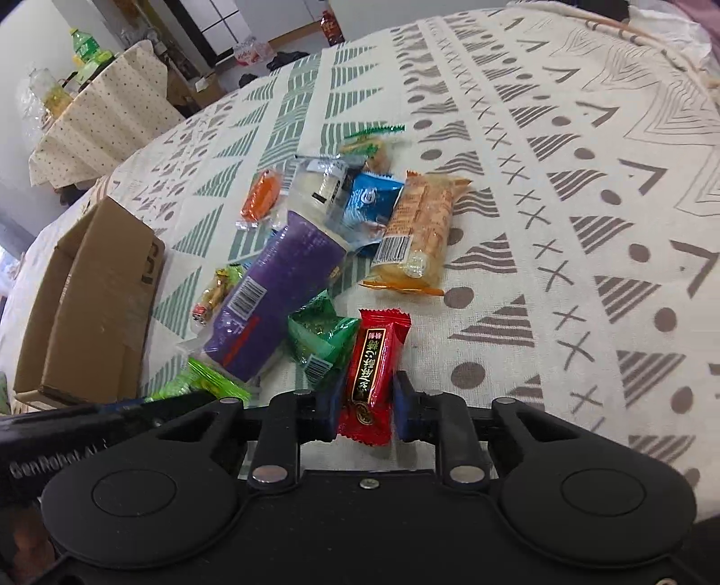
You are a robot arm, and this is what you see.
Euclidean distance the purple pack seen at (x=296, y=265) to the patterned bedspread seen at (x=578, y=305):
6.4 in.
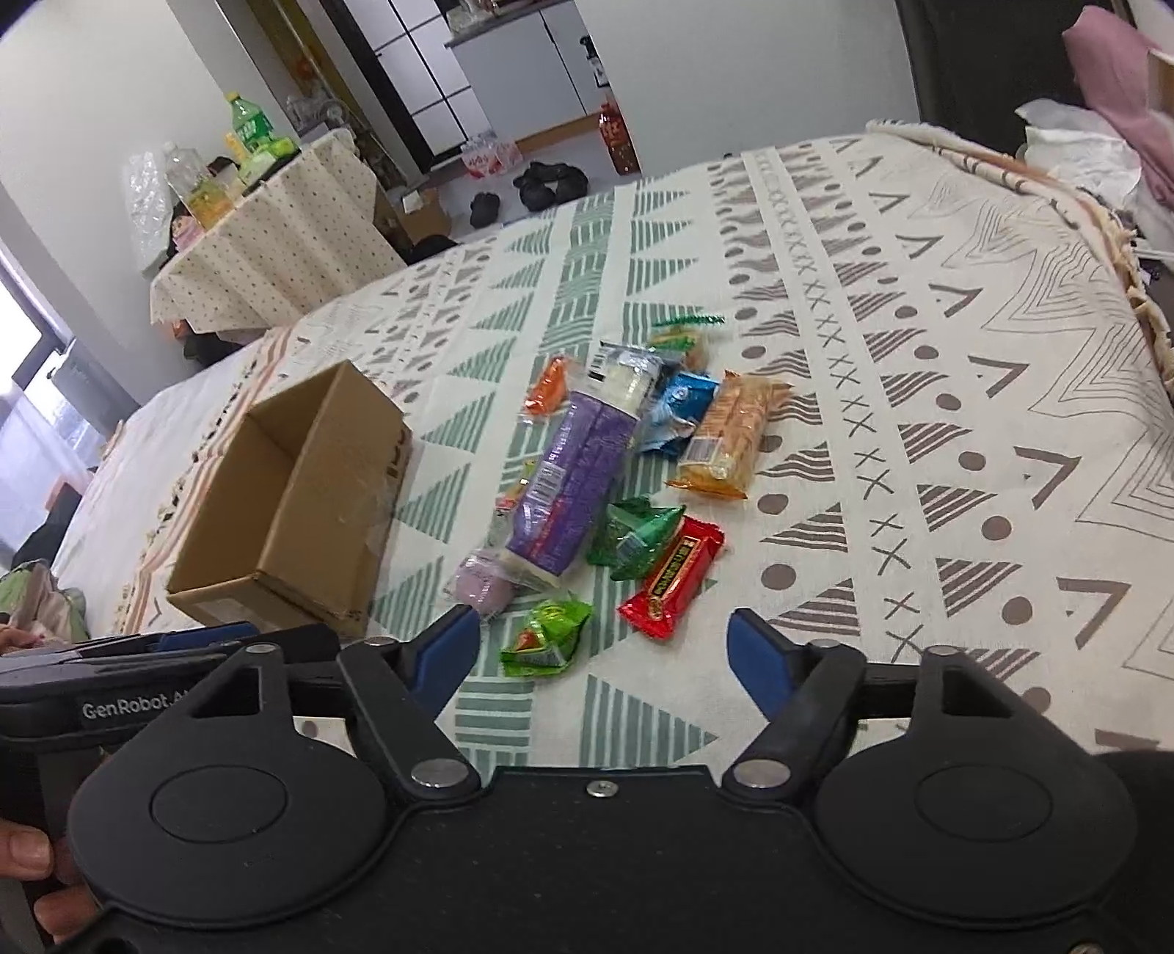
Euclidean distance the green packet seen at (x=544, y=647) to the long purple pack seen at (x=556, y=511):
2.9 in.
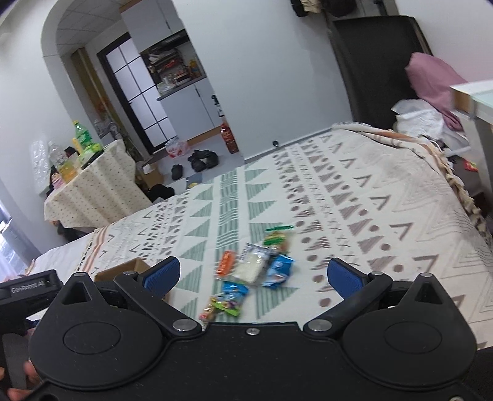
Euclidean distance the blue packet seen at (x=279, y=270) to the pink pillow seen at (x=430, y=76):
27.8 in.
